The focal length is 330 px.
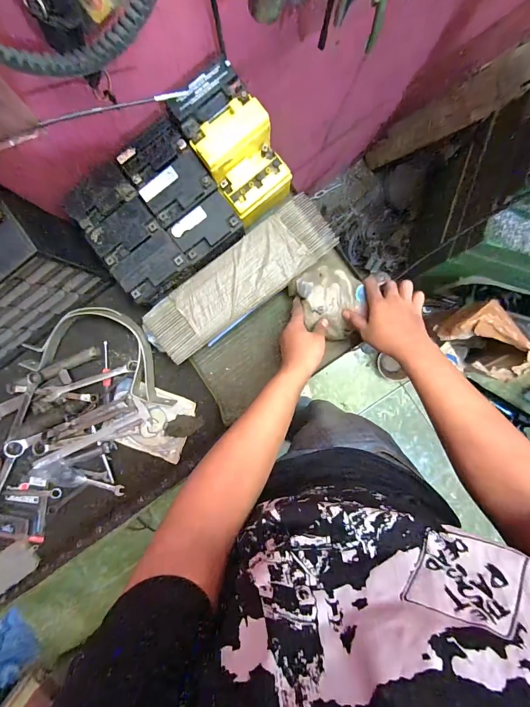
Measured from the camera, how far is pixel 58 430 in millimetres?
601

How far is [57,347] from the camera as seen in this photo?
2.025 ft

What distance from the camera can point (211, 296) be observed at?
55.0 cm

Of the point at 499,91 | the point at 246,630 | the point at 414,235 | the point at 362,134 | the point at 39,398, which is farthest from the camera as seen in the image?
the point at 414,235

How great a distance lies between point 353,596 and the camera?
0.262 meters

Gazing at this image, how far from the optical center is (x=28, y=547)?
64.0cm

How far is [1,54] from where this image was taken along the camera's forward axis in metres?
0.265

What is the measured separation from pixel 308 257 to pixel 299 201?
3.70 inches

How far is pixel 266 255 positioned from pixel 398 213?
95.5 cm

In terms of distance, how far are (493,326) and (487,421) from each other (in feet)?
2.141

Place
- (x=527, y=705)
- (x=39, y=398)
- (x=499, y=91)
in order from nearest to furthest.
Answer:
(x=527, y=705) < (x=39, y=398) < (x=499, y=91)

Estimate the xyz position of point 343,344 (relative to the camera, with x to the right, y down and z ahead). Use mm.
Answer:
(147, -17, 615)

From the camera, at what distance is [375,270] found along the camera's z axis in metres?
1.223

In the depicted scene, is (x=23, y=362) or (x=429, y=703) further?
(x=23, y=362)

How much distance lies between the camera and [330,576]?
0.923ft

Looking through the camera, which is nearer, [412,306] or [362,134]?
[412,306]

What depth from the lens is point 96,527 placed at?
24.53 inches

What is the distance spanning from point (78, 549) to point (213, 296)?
1.774 ft

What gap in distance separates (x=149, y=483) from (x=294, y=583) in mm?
452

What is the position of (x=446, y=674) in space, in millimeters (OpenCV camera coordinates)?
(106, 187, 191)

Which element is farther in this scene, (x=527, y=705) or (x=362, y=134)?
(x=362, y=134)

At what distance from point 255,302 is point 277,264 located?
7.4 centimetres

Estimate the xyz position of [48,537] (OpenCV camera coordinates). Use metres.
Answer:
(-0.431, 0.365, 0.649)
